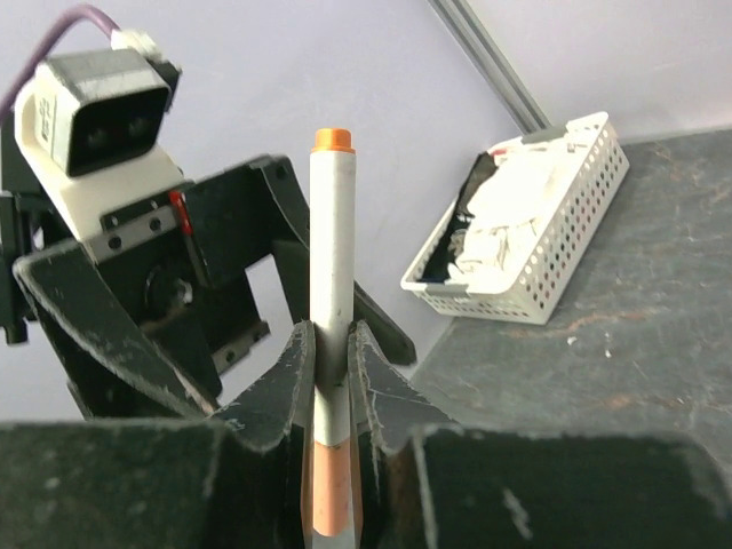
Query: How far back from the lens is the point at (719, 387)?
Result: The depth is 414 millimeters.
Query: Q: distance between the point at (719, 387) and the point at (231, 87)?
Result: Roughly 591 millimeters.
Query: Let me know how far beyond the point at (189, 257) the point at (231, 87) sits along the viewing direction.
Result: Something like 379 millimeters.
Query: What's the z-distance of the point at (435, 255) from the camera?
Result: Roughly 733 millimeters from the viewpoint.
Query: Identify the one closer to the camera: the point at (725, 272) or the point at (151, 180).
Result: The point at (151, 180).
